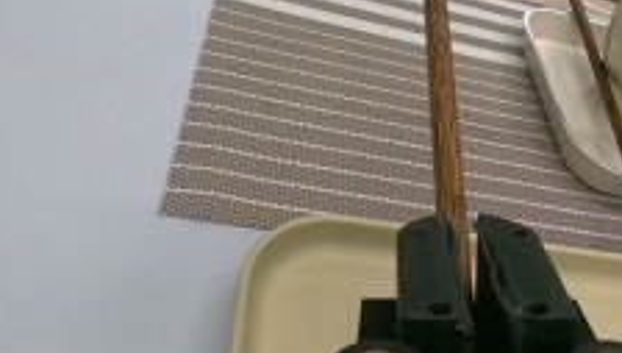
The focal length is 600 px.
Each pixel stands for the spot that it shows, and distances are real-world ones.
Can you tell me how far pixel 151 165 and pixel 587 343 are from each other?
0.639 feet

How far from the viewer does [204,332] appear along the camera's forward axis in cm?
19.0

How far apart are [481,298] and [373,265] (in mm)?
133

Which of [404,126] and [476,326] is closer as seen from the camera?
[476,326]

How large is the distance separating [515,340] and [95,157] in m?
0.196

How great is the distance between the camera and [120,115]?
253mm

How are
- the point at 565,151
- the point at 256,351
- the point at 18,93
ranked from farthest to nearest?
the point at 565,151, the point at 18,93, the point at 256,351

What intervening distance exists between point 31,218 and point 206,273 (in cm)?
5.8

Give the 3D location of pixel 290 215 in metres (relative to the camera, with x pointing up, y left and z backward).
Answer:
(-0.015, 0.007, -0.232)

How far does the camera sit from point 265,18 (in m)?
0.326

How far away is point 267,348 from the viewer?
0.613ft

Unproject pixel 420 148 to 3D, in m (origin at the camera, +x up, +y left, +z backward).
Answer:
(0.013, -0.051, -0.276)

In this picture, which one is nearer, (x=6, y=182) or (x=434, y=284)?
(x=434, y=284)

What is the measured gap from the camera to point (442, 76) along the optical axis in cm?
16.5

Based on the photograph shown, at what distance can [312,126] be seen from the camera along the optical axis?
0.272m

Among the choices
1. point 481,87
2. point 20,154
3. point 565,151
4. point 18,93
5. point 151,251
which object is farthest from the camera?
point 481,87

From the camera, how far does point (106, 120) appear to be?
250 mm

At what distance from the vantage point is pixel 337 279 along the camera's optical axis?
0.210m

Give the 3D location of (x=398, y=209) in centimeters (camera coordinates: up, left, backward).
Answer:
(-1.4, -3.6, -24.5)

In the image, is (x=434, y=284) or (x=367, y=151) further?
(x=367, y=151)

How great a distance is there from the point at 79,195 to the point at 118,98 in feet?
0.179

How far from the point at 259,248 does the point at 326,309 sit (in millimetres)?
30

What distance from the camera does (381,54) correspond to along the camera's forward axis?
12.83 inches
